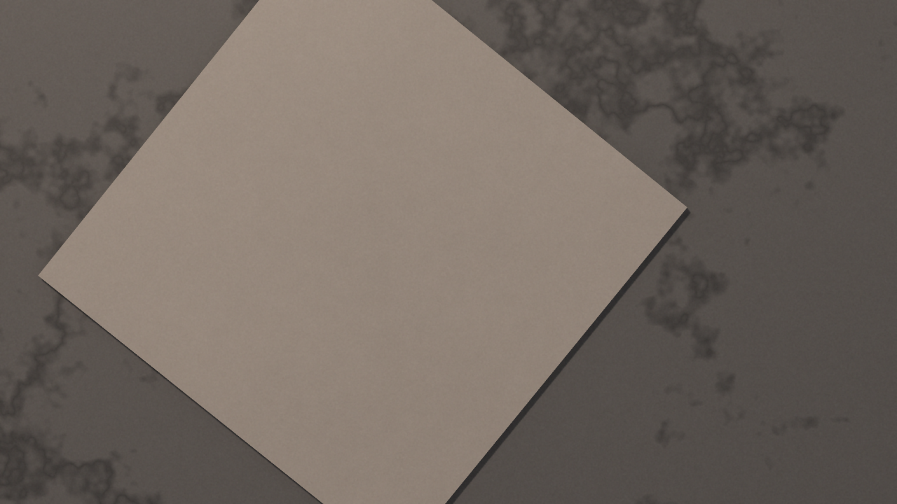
Find the depth of the surface at (855,414).
Answer: Close to 695 mm.
the depth at the surface at (180,140)?
Answer: 687 mm or so.
Quick one: depth of the surface at (827,446)?
Answer: The depth is 695 mm.
Would the surface at (468,41) be more than 1200 mm from the camera in this shot? Write 1 for yes and 0 for no.
Answer: 0
Say how far the surface at (468,41) is from the surface at (338,310).
Answer: Somewhere around 70 mm.
Estimate the camera's range to the surface at (265,363).
Answer: I'd say 691 mm.
Distance from the surface at (827,446) to the surface at (265,363)?
Answer: Approximately 135 mm.
From the surface at (855,414), how far is the surface at (180,140)?
Answer: Approximately 173 mm.
